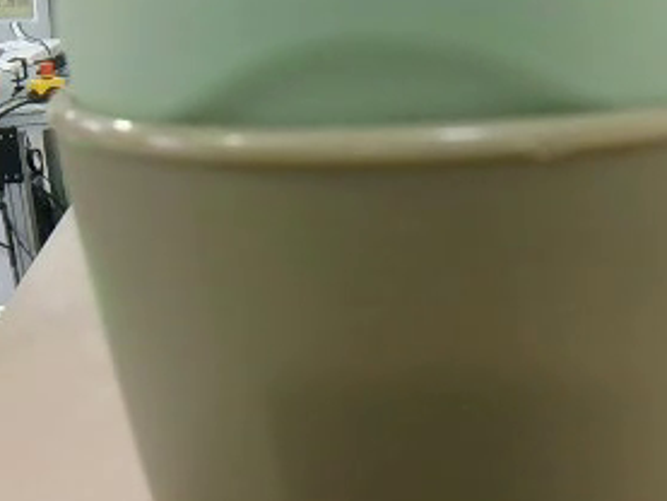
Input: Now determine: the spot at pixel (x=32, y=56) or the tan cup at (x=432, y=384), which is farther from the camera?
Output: The spot at pixel (x=32, y=56).
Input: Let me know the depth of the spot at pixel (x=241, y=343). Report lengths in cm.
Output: Roughly 6.5 centimetres.
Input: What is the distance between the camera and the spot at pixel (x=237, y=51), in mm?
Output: Roughly 58 millimetres.
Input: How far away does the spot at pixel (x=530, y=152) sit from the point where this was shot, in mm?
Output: Roughly 55 millimetres.
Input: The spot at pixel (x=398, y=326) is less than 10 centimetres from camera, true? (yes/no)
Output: Yes.
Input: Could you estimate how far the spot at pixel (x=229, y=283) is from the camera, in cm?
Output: Roughly 6.3 centimetres.
